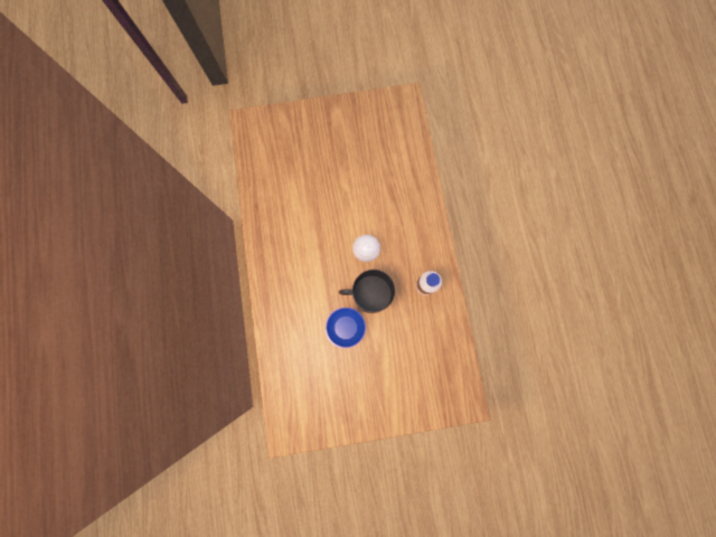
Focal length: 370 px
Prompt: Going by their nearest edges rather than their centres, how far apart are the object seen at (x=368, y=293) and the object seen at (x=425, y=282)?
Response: 6 centimetres

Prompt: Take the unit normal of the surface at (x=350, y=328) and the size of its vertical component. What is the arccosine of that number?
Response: 2 degrees

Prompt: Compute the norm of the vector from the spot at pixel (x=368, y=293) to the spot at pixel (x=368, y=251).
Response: 11 centimetres

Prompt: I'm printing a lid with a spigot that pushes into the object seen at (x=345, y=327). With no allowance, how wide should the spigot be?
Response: 9 centimetres

